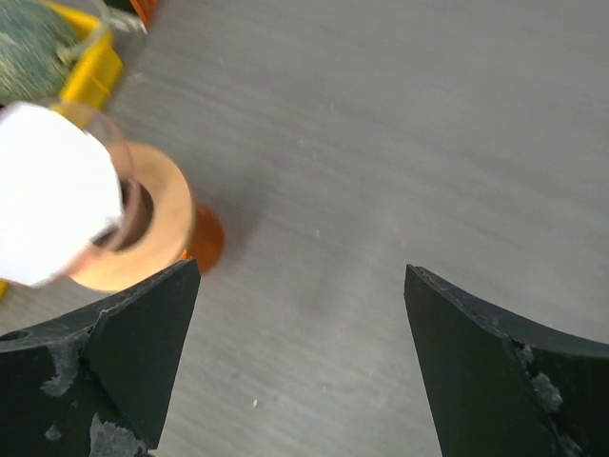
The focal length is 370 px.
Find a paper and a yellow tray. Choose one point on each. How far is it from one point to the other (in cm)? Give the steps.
Paper: pixel (60, 186), depth ≈ 20.8 cm
Yellow tray: pixel (96, 73), depth ≈ 43.1 cm
Difference in the image plane ≈ 18.9 cm
Depth difference = 43.1 - 20.8 = 22.3 cm
Total distance = sqrt(difference in the image plane^2 + depth difference^2) = sqrt(18.9^2 + 22.3^2) = 29.2 cm
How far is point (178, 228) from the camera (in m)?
0.285
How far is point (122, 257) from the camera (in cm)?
28.2
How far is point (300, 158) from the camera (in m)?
0.436
